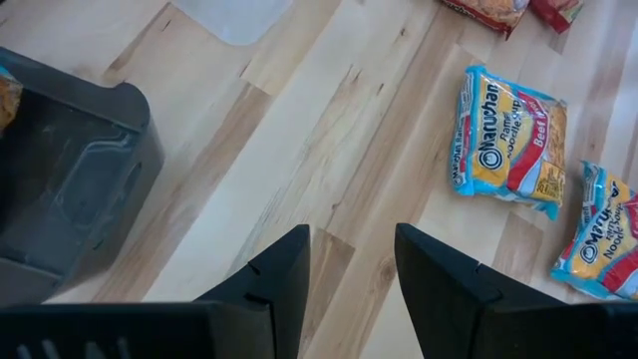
**To push the dark bin at (x=81, y=154) off the nearer of the photo's left and right edges, which side of it do I poke, right or left?**
right

**Which of the gripper's sides, right or left, faces the packet at (x=508, y=143) from the wrist camera's view?**
right

